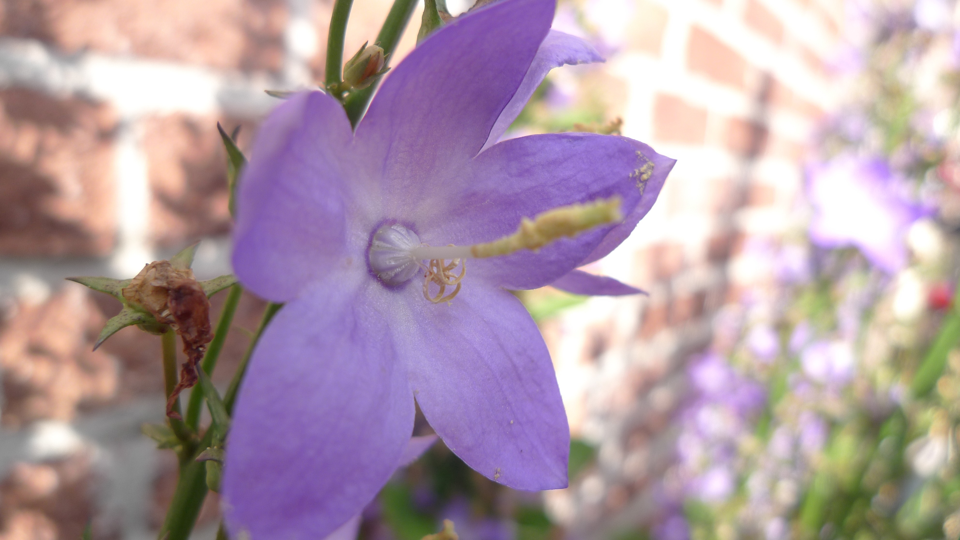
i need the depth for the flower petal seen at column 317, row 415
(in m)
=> Approx. 0.060 m.
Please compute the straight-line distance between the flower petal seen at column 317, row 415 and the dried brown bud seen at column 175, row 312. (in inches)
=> Approx. 0.8 in.
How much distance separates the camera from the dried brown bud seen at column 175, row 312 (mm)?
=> Approx. 71 mm.
